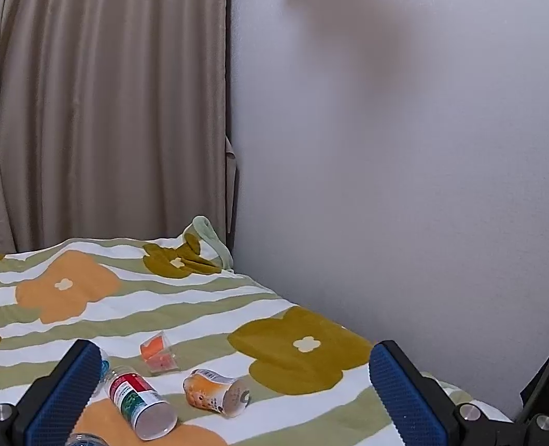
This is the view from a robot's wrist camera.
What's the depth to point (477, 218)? ~556 mm.
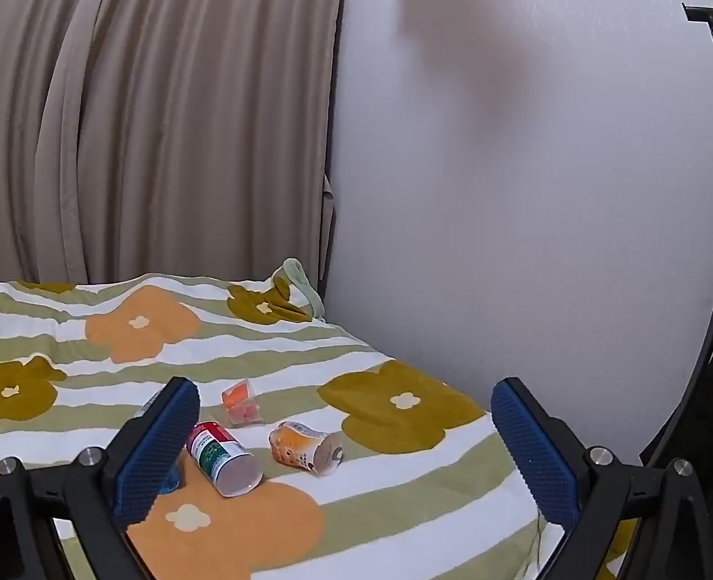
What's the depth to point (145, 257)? ~1212 mm.
